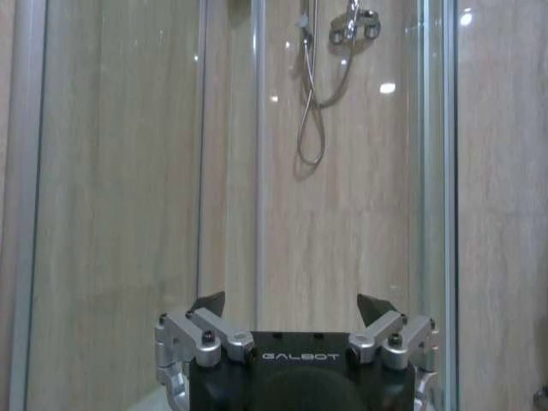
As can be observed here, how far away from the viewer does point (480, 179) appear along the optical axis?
100.4 centimetres

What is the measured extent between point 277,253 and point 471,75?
35.42 inches

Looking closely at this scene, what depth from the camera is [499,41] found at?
3.340 feet

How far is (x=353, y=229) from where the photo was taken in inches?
43.73

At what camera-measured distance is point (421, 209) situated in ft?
3.44

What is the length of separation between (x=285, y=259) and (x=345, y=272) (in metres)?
0.25

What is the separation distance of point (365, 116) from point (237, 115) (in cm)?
55.6

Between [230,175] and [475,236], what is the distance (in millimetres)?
973

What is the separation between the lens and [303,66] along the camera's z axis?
121.3 centimetres

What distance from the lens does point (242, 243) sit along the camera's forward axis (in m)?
1.22

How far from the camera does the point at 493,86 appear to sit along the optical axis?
3.328 feet

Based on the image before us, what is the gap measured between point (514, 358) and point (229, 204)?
112.6 cm

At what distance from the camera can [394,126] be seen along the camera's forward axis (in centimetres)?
110.4

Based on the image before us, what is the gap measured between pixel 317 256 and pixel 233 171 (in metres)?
0.46

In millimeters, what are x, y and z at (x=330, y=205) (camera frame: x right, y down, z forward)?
(222, -13, 1141)

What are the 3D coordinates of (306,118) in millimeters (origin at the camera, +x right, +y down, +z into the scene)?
(130, -293, 1194)

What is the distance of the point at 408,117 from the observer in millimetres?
1093

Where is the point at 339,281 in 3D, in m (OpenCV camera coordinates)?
(0.250, 0.212, 1.111)
